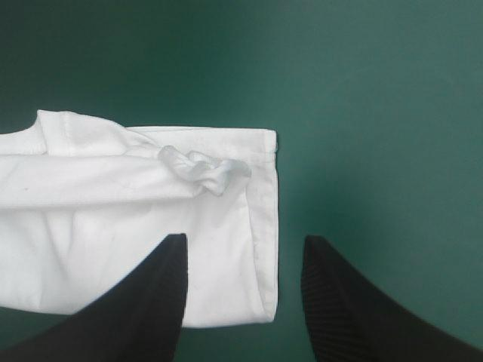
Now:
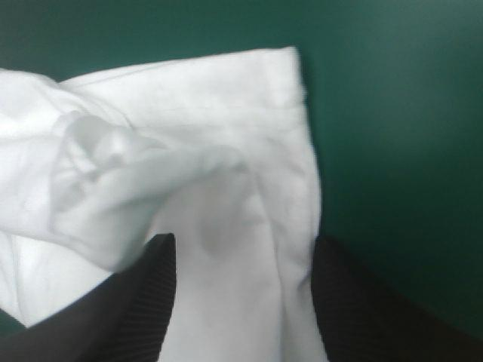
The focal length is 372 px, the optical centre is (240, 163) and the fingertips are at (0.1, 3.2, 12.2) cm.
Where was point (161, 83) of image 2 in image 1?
[203, 136]
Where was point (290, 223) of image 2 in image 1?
[263, 204]
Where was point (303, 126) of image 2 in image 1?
[274, 162]
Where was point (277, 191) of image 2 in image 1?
[255, 191]
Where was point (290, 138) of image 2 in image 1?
[269, 165]
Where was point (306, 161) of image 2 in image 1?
[273, 176]
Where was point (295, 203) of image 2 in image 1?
[266, 195]
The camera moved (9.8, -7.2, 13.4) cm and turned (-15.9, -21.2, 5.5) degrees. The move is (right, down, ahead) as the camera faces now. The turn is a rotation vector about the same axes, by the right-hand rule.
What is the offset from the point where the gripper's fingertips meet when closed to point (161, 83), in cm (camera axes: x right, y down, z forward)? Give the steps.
Same point in image 1: (203, 136)
Lens distortion: small
With the camera's turn undone = (203, 136) rotated by (15.9, 21.2, -5.5) degrees = (338, 20)
Parallax in x = 338 - 161 = 177 px
Pixels from centre = 338 - 240 = 98 px
Depth = (focal length · move right - pixels from centre · move ahead) / parallax = (372 · 9.8 - 98 · 13.4) / 177 = (3645.6 - 1313.2) / 177 = 2332.4 / 177 = 13.2 cm
Right of the camera = (x - centre x) · depth / focal length = (161 - 240) · 13.2 / 372 = -2.8 cm
Down from the camera = (y - centre y) · depth / focal length = (83 - 163) · 13.2 / 372 = -2.8 cm
From the fingertips = (right, down, depth) - fingertips = (-2.8, -2.8, 13.2) - (0.1, 3.2, 12.2) = (-2.9, -6.0, 1.0) cm
Between the fingers? no
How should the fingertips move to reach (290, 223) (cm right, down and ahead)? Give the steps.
Same point in image 1: (263, 204)
Lens distortion: small
With the camera's turn undone = (263, 204) rotated by (15.9, 21.2, -5.5) degrees = (412, 88)
Parallax in y = 88 - 223 = -135 px
Pixels from centre = 88 - 163 = -75 px
Depth = (focal length · move down - pixels from centre · move ahead) / parallax = (372 · (-7.2) - (-75) · 13.4) / (-135) = (-2678.4 - (-1005)) / (-135) = -1673.4 / (-135) = 12.4 cm
Right of the camera = (x - centre x) · depth / focal length = (290 - 240) · 12.4 / 372 = 1.7 cm
Down from the camera = (y - centre y) · depth / focal length = (223 - 163) · 12.4 / 372 = 2.0 cm
From the fingertips = (right, down, depth) - fingertips = (1.7, 2.0, 12.4) - (0.1, 3.2, 12.2) = (1.6, -1.2, 0.2) cm
Between the fingers? maybe
